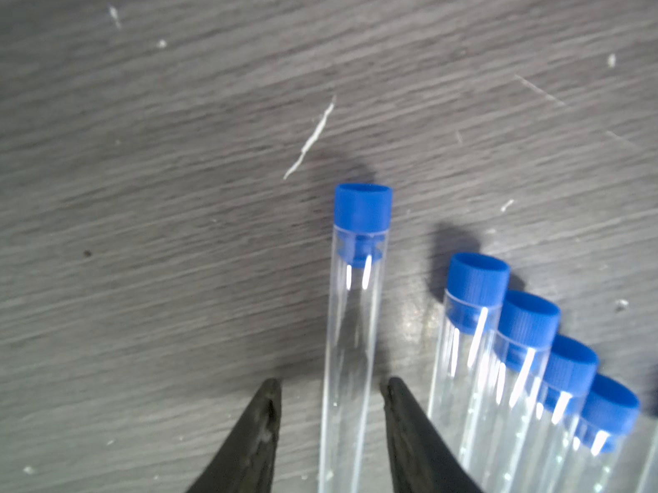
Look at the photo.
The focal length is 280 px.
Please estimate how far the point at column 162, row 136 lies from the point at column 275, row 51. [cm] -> 3.8 centimetres.
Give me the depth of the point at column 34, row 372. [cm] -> 9.5 centimetres.
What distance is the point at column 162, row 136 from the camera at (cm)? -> 7.6 centimetres.
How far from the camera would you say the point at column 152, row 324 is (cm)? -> 9.2 centimetres.
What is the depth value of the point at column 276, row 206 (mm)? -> 83 millimetres.
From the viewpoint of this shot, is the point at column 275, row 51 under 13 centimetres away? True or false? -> True.
